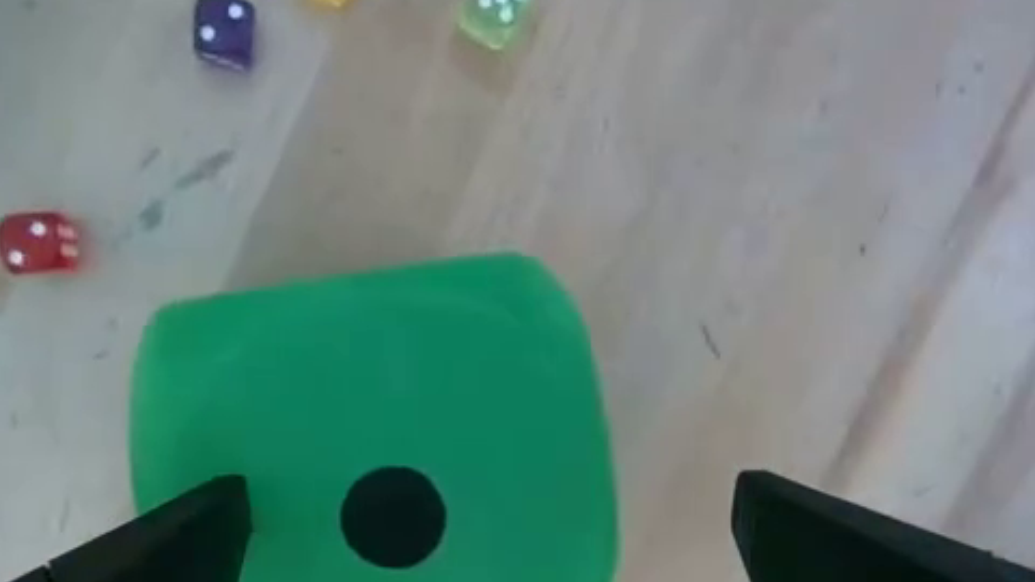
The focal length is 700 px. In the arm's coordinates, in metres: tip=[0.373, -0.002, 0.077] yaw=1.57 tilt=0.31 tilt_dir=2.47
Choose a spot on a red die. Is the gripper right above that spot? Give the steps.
Red die: pixel (37, 236)
Spot straight below the gripper: (481, 490)
Offset right in the picture ≈ -0.086 m
Offset up in the picture ≈ 0.046 m
Picture right, in the arm's axes = (cos(yaw), sin(yaw)) = (cos(1.57), sin(1.57)) = (0.001, 1.000)
Picture up, in the arm's axes = (-sin(yaw), cos(yaw)) = (-1.000, 0.001)
Move = offset right · picture right + offset up · picture up = -0.086 · (0.001, 1.000) + 0.046 · (-1.000, 0.001) = (-0.046, -0.086) m
Target = tip + move = (0.373, -0.002) + (-0.046, -0.086) = (0.327, -0.088) m
Distance to move = √((-0.046)² + (-0.086)²) = 0.098 m
Lined up (within 0.02 m)? 0.098 ≥ 0.02, so no
